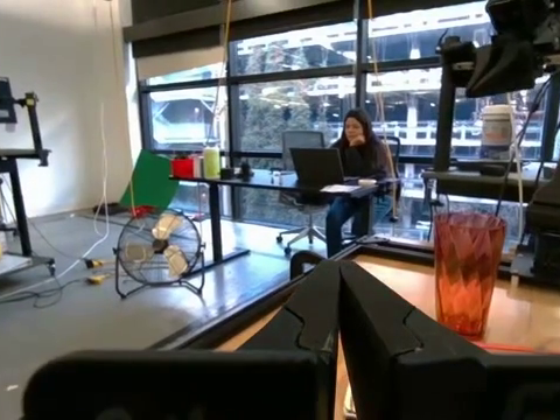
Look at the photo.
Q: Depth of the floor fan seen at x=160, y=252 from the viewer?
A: 2.365 m
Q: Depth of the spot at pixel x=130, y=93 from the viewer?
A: 4.389 m
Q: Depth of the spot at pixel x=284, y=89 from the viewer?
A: 3.563 m
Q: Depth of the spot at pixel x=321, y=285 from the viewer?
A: 0.086 m
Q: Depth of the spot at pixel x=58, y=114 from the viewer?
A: 3.882 m
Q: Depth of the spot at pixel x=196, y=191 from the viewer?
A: 3.642 m
